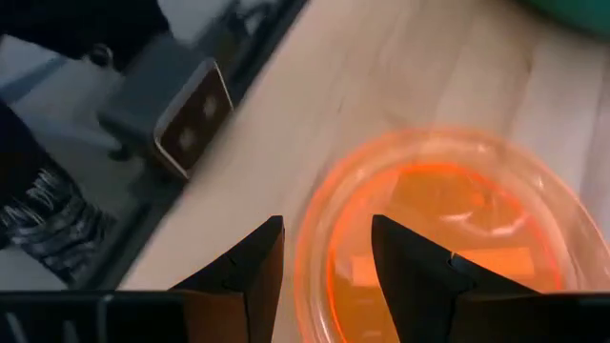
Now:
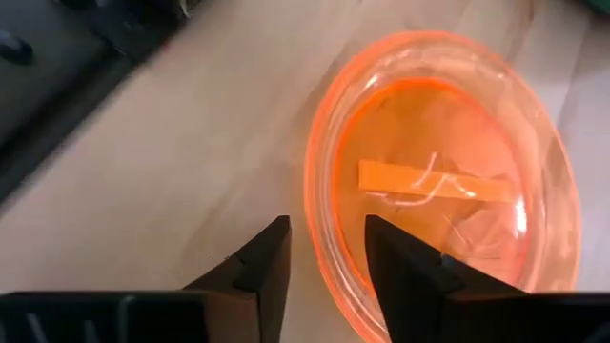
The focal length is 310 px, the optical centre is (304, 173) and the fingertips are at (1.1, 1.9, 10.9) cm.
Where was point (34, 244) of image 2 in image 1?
out of view
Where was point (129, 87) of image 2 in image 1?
[167, 222]
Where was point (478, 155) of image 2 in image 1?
[487, 227]
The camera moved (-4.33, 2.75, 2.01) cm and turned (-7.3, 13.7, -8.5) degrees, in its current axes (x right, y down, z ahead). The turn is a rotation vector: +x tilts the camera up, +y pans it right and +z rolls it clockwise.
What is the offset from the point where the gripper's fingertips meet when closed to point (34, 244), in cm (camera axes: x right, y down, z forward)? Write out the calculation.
In image 1: out of view, so can't triangulate
Depth ≈ 9.2 cm
Right of the camera ≈ -8.2 cm
Down from the camera ≈ 2.2 cm
From the fingertips = (right, down, depth) - fingertips = (-8.2, 2.2, 9.2) - (1.1, 1.9, 10.9) = (-9.3, 0.3, -1.7) cm
Would the fingertips close on that exact spot? no
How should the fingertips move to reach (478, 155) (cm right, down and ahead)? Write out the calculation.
In image 1: (487, 227)
Lens distortion: small
Without the rotation = (487, 227) rotated by (7.3, -13.7, 8.5) degrees = (390, 202)
Shift in x = 390 - 478 = -88 px
Pixels from centre = 390 - 304 = 86 px
Depth = (focal length · move right - pixels from centre · move ahead) / shift = (310 · (-4.33) - 86 · 2.01) / (-88) = (-1342.3 - 172.86) / (-88) = -1515.16 / (-88) = 17.2 cm
Right of the camera = (x - centre x) · depth / focal length = (478 - 304) · 17.2 / 310 = 9.7 cm
Down from the camera = (y - centre y) · depth / focal length = (155 - 173) · 17.2 / 310 = -1.0 cm
From the fingertips = (right, down, depth) - fingertips = (9.7, -1.0, 17.2) - (1.1, 1.9, 10.9) = (8.6, -2.9, 6.3) cm
Would the fingertips close on that exact spot? no
